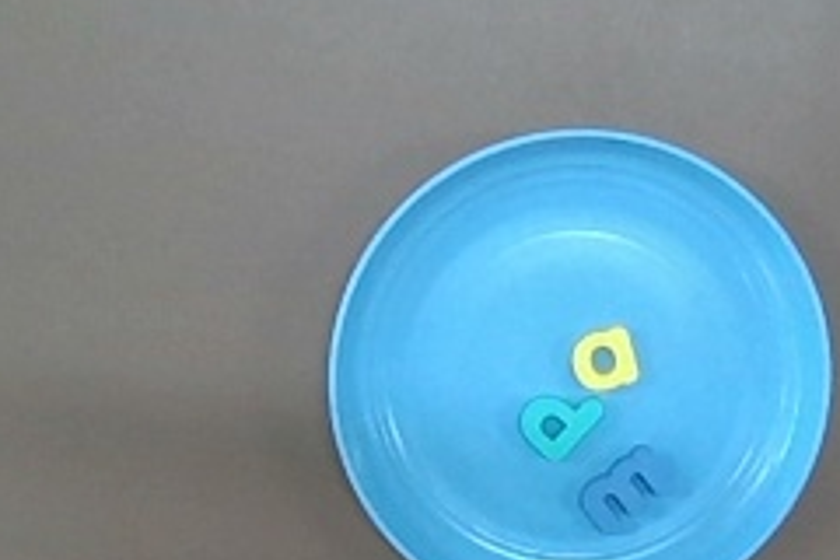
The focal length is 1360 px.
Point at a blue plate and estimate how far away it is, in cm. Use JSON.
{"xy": [582, 334], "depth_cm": 54.6}
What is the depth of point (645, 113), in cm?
53.5
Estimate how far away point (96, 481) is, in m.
0.561
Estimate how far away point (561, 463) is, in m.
0.558
